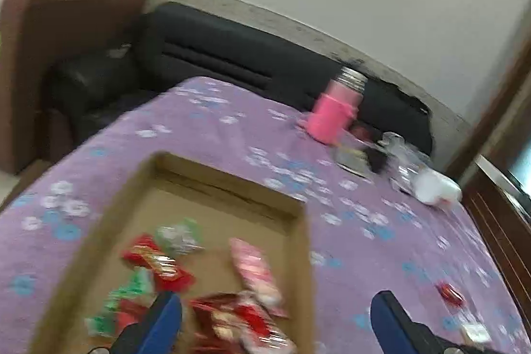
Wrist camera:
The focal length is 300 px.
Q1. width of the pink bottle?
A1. About 0.094 m

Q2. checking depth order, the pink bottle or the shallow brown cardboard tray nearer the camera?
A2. The shallow brown cardboard tray

